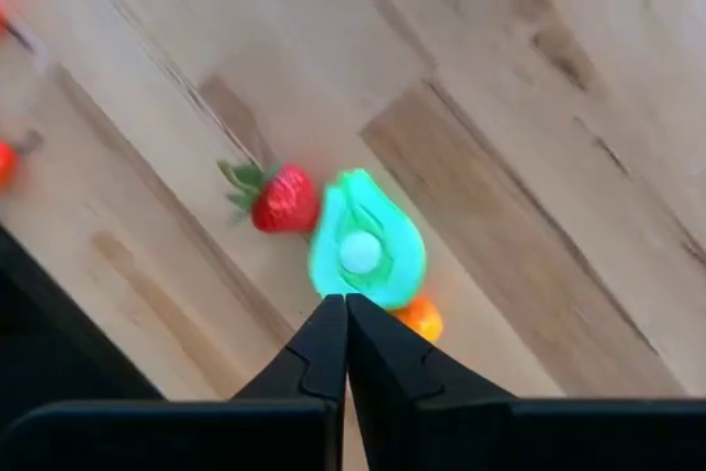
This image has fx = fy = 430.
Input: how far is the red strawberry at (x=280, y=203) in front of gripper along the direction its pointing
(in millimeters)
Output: Estimated 72 mm.
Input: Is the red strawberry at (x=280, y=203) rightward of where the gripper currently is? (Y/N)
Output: N.
